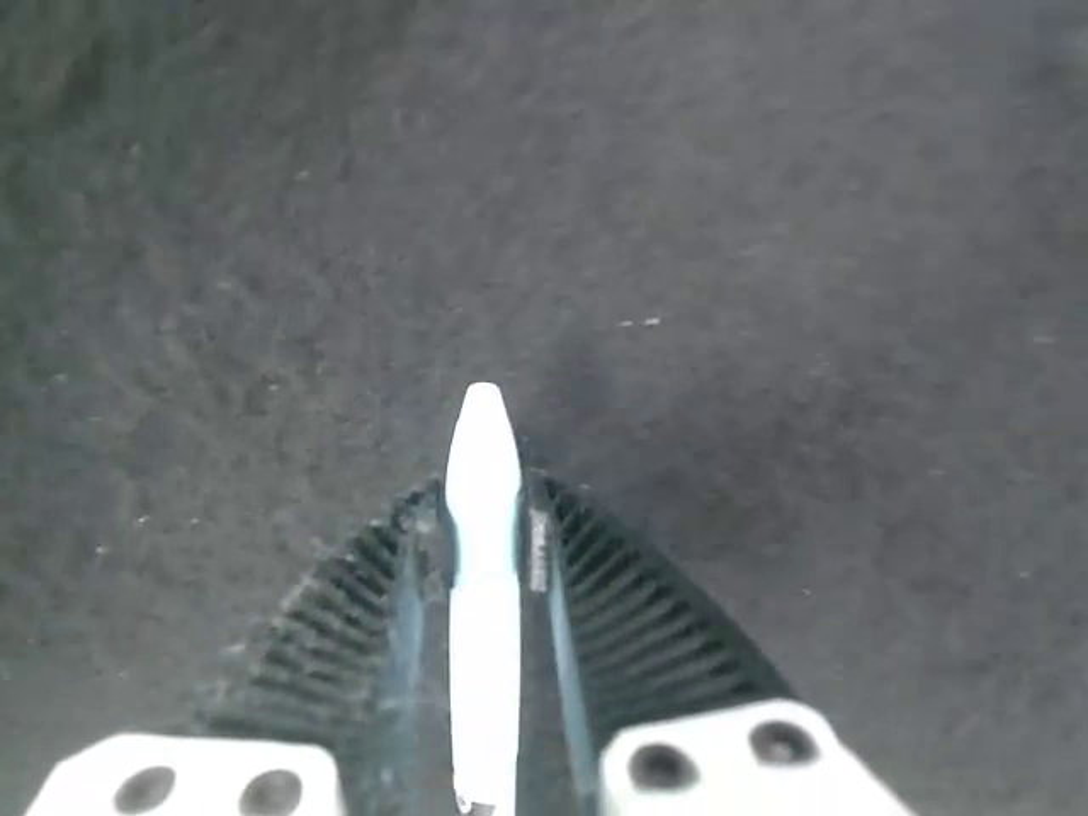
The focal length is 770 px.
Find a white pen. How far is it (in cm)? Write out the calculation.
Location: (483, 561)
Endpoints: (449, 599), (519, 599)
Apparent size = 519 - 449 = 70 px
Physical size ~ 1.2 cm
Depth = focal length * physical size / apparent size = 770 * 1.2 / 70 = 13.2 cm
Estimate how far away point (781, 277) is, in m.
0.131
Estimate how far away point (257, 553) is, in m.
0.149
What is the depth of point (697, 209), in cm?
12.6
